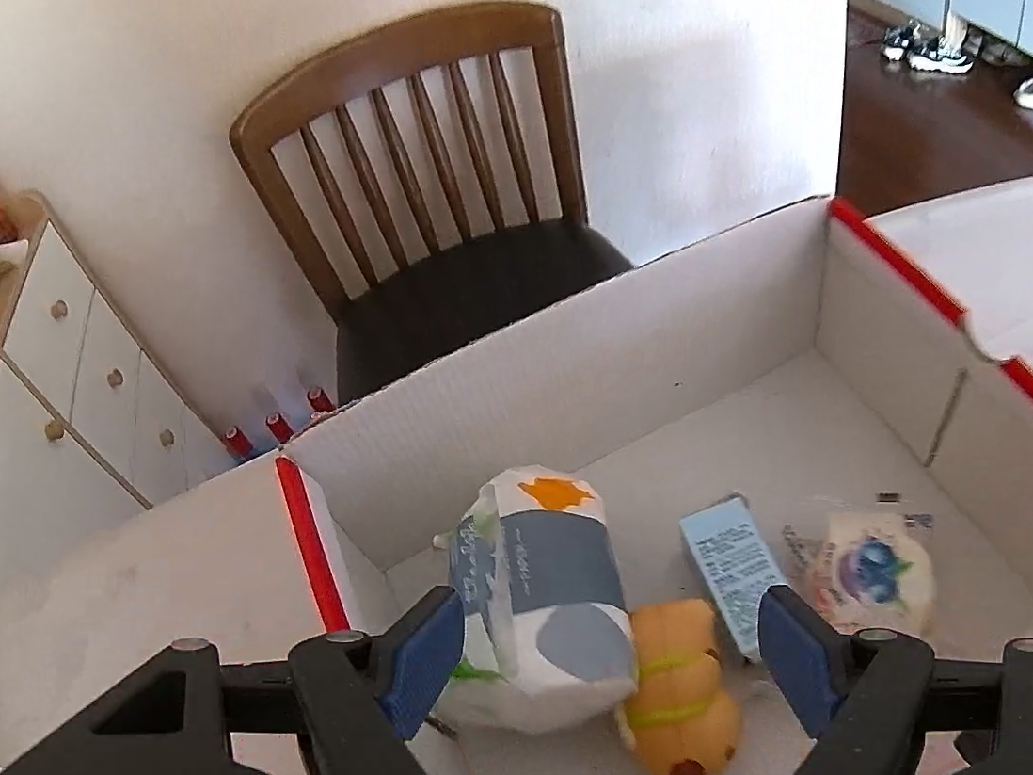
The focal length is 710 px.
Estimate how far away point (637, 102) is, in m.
1.028
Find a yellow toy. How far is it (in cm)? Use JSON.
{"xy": [678, 724], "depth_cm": 24.9}
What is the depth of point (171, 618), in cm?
34.3
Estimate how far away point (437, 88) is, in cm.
86.3
